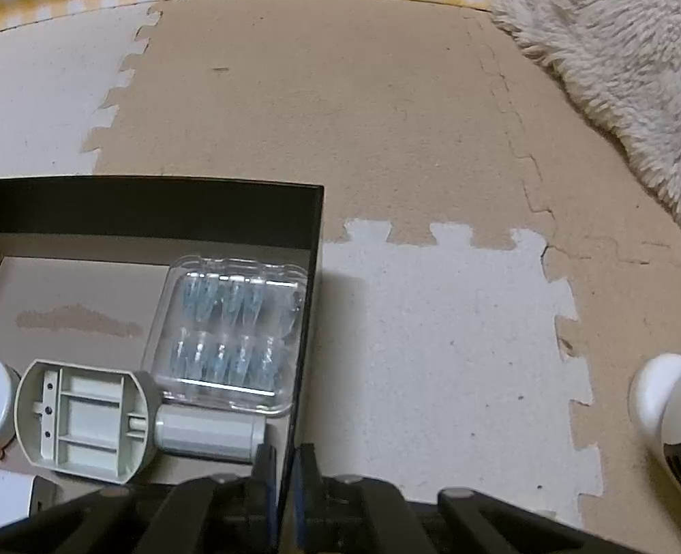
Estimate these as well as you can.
How far from the camera would you say the point at (x=238, y=132) is?
32.1 centimeters

Answer this for the image: the point at (x=512, y=151) closer to the camera than the point at (x=650, y=423)?
no

Say whether the point at (x=208, y=428) is located less than 30 centimeters from the camera that shot this.
yes

